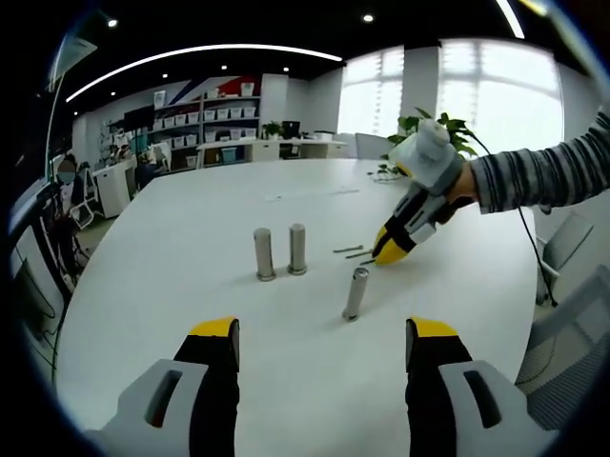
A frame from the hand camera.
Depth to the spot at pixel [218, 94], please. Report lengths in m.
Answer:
3.689 m
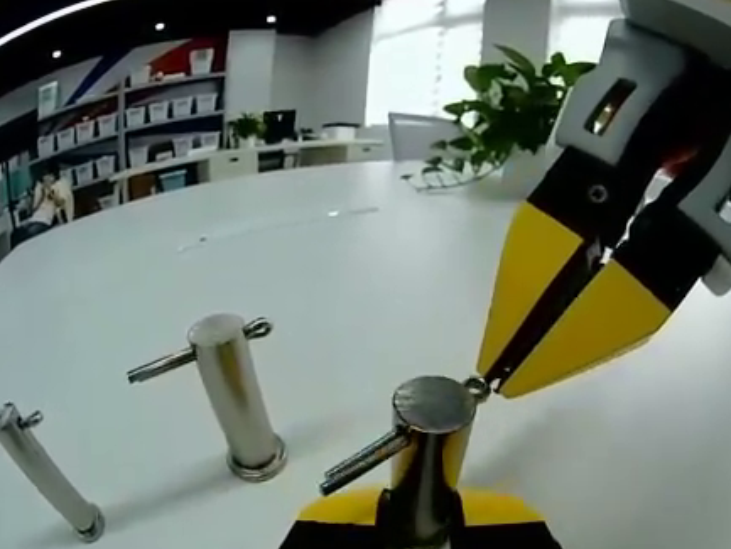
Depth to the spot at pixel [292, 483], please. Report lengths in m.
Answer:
0.121 m
